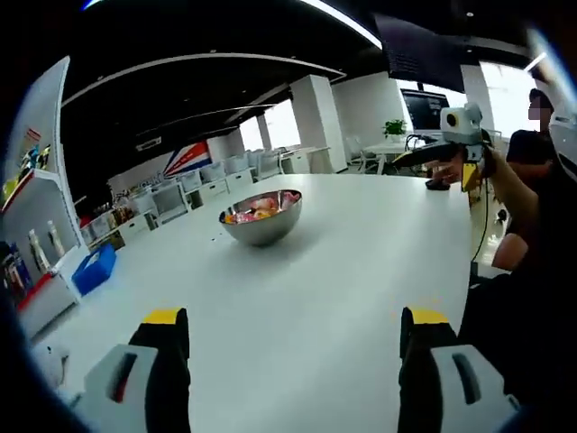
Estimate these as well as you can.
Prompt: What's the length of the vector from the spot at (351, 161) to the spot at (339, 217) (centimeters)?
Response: 441.8 cm

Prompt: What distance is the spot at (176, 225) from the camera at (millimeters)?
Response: 805 mm

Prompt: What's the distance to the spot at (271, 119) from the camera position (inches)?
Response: 219.2 in

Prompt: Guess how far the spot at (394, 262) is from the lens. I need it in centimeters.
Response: 28.2 cm

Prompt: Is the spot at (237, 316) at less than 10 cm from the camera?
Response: no

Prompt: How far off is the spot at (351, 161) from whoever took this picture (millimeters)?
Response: 4462 mm

